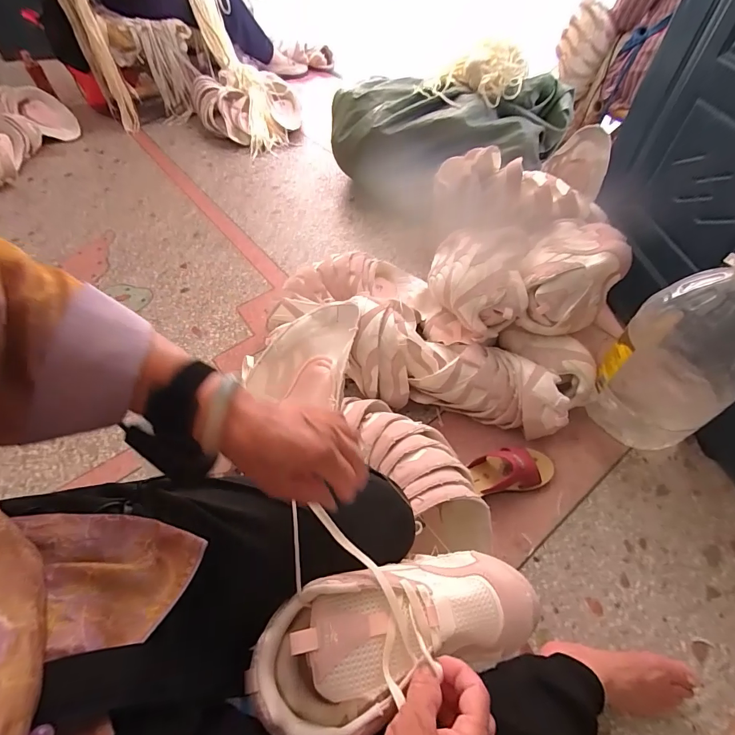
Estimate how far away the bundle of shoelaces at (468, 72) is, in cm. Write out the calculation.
Opposite edges: (431, 95), (512, 42)
Physical size: about 27.5 cm
Size in pixels = sqrt((512 - 431)^2 + (95 - 42)^2) = 97 px
Focal length: about 390 px
Distance = focal length * physical size / size in pixels = 390 * 27.5 / 97 = 110.6 cm
